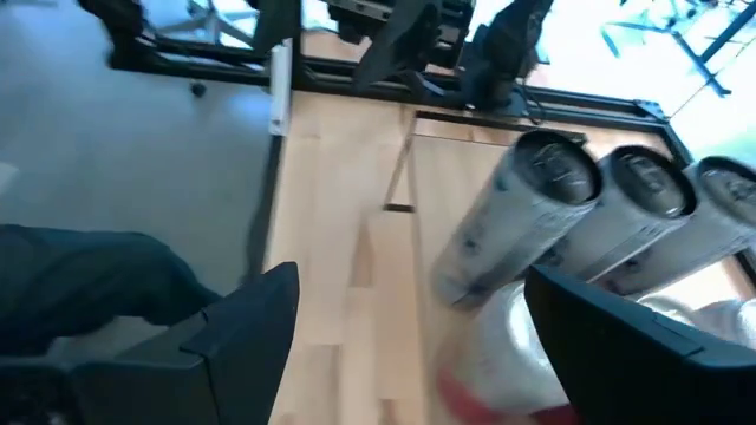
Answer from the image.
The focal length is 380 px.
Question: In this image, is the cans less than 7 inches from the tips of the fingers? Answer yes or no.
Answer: Yes.

